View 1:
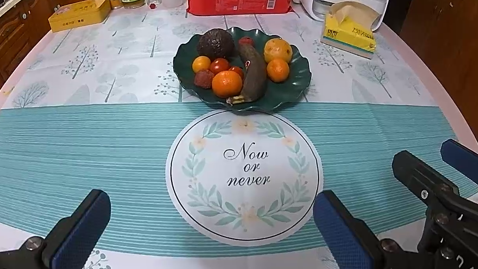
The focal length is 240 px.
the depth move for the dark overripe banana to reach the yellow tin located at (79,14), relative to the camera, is farther
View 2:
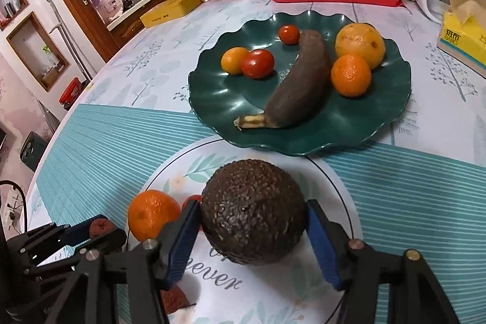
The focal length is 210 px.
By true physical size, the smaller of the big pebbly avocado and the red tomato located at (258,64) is the red tomato.
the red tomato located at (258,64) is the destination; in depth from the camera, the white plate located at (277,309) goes farther
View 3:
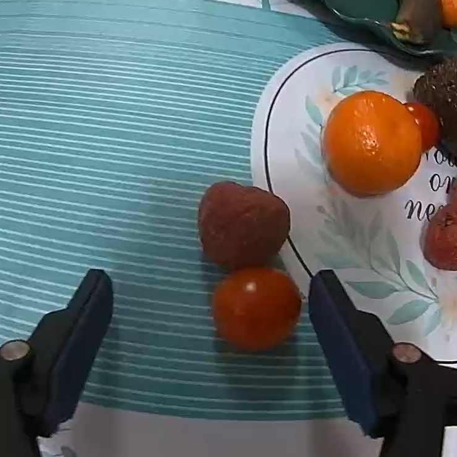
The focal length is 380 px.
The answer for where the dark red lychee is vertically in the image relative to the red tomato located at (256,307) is up.
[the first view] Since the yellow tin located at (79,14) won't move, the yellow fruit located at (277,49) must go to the left in the image to meet it.
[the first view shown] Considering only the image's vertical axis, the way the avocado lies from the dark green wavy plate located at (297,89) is up.
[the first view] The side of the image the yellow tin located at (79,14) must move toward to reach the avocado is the right.
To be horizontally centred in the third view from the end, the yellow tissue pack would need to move left.
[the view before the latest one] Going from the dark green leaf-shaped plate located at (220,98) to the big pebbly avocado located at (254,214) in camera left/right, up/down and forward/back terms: 3.4 centimetres to the right, 8.2 centimetres down and 11.5 centimetres back.
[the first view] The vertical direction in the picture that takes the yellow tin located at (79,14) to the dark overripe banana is down.
